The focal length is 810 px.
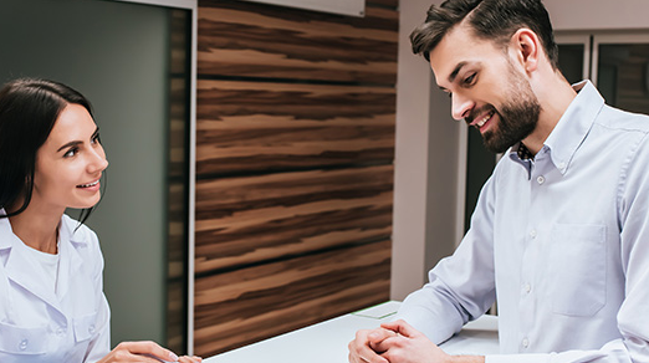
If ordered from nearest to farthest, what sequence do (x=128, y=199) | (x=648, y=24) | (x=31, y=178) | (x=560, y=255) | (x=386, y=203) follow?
(x=560, y=255) → (x=31, y=178) → (x=128, y=199) → (x=648, y=24) → (x=386, y=203)

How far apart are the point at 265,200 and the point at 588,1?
2074 mm

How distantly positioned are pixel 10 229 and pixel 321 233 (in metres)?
2.84

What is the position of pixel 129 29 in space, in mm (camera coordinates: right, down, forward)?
(-841, -658, 3472)

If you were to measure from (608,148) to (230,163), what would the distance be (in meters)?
2.57

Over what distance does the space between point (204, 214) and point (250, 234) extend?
37cm

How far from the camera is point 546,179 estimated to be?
1.78 metres

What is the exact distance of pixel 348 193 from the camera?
4.90 m

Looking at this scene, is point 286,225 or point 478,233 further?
point 286,225

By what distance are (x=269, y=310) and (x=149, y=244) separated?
3.14 ft

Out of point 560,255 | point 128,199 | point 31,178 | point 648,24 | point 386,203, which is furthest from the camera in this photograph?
point 386,203

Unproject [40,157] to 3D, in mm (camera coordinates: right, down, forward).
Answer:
(-725, -62, 2044)

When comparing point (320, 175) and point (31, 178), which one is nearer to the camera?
point (31, 178)

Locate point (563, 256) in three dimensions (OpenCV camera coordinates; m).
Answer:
(0.49, 0.15, 1.69)

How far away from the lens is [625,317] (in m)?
1.54

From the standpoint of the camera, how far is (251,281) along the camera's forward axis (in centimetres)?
426

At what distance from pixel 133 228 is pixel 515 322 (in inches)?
86.3

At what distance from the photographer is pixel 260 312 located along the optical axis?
434 centimetres

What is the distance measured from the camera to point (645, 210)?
157 cm

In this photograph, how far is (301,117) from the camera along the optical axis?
4.46 meters

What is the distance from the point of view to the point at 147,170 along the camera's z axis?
364 centimetres

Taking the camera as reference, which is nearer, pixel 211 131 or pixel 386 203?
pixel 211 131

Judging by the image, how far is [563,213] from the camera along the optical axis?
1.71m
